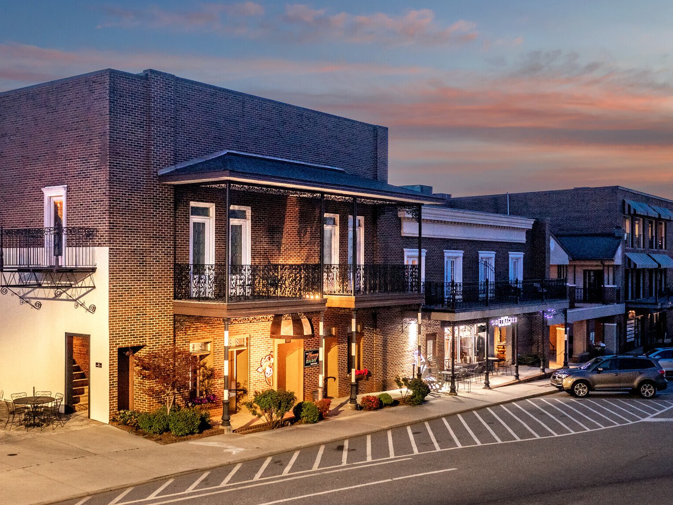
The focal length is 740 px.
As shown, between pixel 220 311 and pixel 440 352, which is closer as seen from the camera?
pixel 220 311

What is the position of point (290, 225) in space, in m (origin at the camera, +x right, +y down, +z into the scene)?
(-1.60, -0.94, 26.02)

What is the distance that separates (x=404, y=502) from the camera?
1393 centimetres

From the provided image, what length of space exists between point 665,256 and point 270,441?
4316 centimetres

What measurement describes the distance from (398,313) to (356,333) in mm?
2659

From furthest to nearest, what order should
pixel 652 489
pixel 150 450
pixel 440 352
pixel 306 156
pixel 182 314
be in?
1. pixel 440 352
2. pixel 306 156
3. pixel 182 314
4. pixel 150 450
5. pixel 652 489

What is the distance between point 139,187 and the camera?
2169cm

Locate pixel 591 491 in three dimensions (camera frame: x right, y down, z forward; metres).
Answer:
(5.16, 4.82, 14.81)

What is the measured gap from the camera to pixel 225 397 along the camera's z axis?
2079cm

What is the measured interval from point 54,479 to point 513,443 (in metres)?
11.4

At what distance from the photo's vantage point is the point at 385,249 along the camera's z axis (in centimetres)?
3002

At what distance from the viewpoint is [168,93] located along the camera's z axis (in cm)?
2255

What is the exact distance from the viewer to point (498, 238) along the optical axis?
3671 centimetres

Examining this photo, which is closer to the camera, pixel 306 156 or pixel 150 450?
pixel 150 450

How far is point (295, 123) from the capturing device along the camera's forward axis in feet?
88.6

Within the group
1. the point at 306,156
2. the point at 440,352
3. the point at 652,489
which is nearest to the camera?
the point at 652,489

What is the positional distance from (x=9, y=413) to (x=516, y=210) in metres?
38.0

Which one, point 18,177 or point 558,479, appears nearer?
point 558,479

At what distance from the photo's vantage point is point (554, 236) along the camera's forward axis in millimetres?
46591

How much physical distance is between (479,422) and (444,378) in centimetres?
647

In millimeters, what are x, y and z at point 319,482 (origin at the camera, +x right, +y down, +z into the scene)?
(-357, 4841, 15585)

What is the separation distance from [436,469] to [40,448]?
382 inches

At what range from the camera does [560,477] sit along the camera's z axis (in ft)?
52.2
